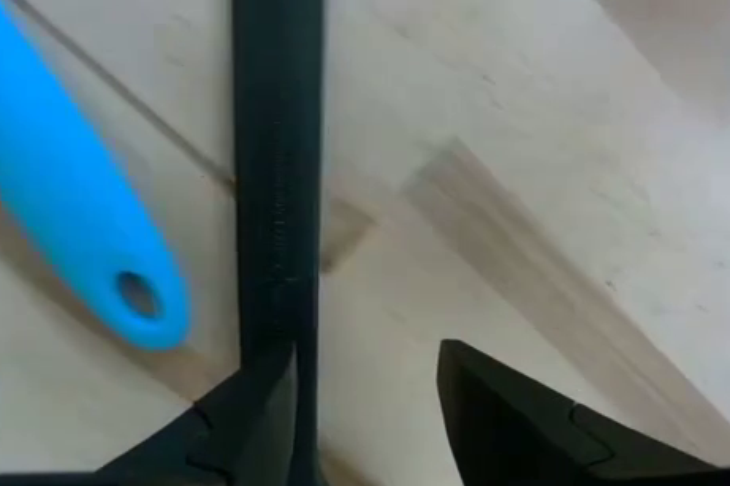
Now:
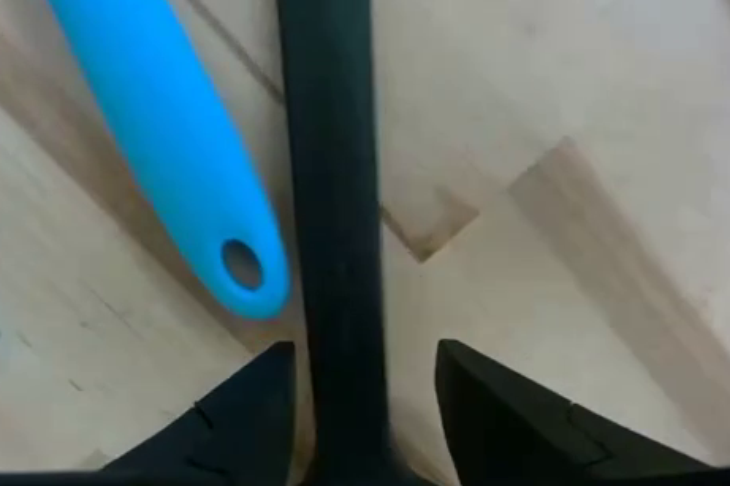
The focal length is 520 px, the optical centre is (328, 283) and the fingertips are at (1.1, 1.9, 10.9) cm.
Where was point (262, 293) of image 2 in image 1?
[162, 324]
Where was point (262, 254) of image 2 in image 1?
[158, 284]
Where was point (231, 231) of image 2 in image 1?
[123, 264]
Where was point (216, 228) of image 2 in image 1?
[106, 262]
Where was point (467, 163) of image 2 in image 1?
[357, 171]
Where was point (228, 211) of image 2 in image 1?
[118, 244]
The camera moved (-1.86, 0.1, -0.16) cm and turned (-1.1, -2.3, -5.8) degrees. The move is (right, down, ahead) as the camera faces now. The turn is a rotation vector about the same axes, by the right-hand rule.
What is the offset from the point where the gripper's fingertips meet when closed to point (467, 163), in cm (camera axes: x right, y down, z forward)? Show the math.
Match in image 1: (357, 171)
Lens distortion: small
Corrected for the turn = (357, 171) rotated by (1.1, 2.3, 5.8) degrees = (390, 165)
Parallax in x = 390 - 467 = -77 px
Pixels from centre = 390 - 328 = 62 px
Depth = (focal length * move right - pixels from centre * move ahead) / parallax = (520 * (-1.86) - 62 * (-0.16)) / (-77) = (-967.2 - (-9.92)) / (-77) = -957.28 / (-77) = 12.4 cm
Right of the camera = (x - centre x) * depth / focal length = (467 - 328) * 12.4 / 520 = 3.3 cm
Down from the camera = (y - centre y) * depth / focal length = (163 - 283) * 12.4 / 520 = -2.9 cm
Offset = (right, down, depth) - fingertips = (3.3, -2.9, 12.4) - (1.1, 1.9, 10.9) = (2.2, -4.8, 1.5) cm
Is that point where the fingertips would close? no
